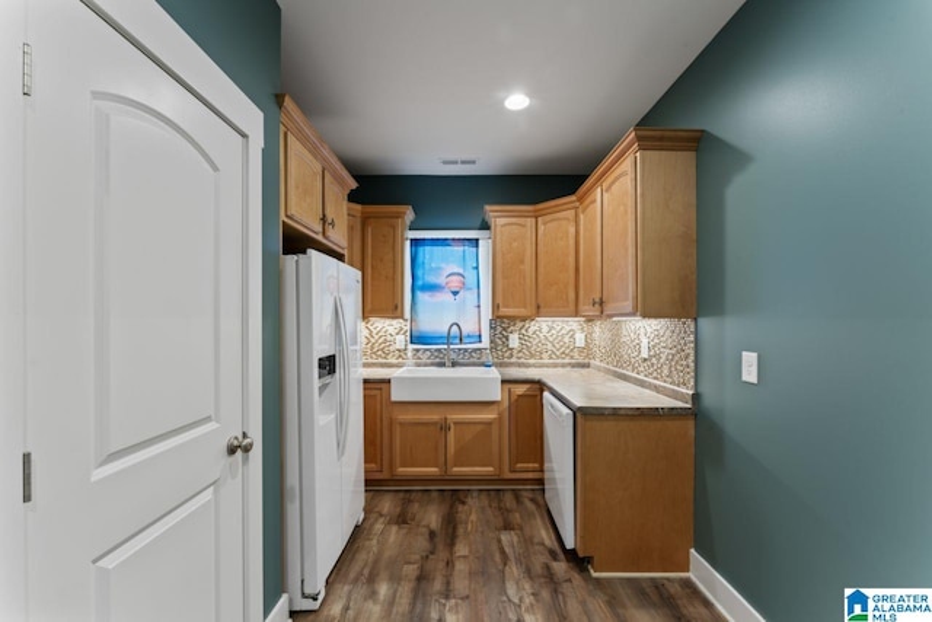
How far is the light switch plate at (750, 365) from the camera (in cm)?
184.0
